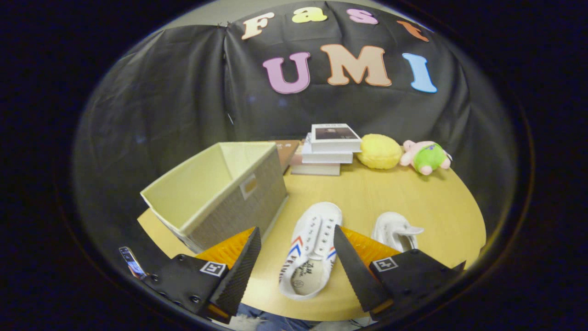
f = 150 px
1. farther from camera: the yellow plush at <379, 151> or the open grey fabric storage box at <221, 193>?
the yellow plush
2. Estimate the distance between the camera and the brown flat lid-like panel at <287, 151>. No need to be exact. Spell it out.
five hundred ninety-five millimetres
3. How far does the spot at pixel <244, 252> lie from the point of view of this shot? No need to be exact. Spell it out.
ninety-one millimetres
4. Are the camera and the spot at pixel <415, 209> more than 200 millimetres apart? (Y/N)
Y
5. The spot at pixel <178, 217> and the spot at pixel <399, 175>: which one is nearer to the camera?
the spot at pixel <178, 217>
6. Tell me the distance from the viewpoint to the spot at pixel <416, 191>. No need to be exact. Spell it out.
three hundred forty-four millimetres
7. Please tell me the depth of the spot at pixel <382, 227> as seen from the camera. No need to be exact. Spell it out.
two hundred twenty-nine millimetres
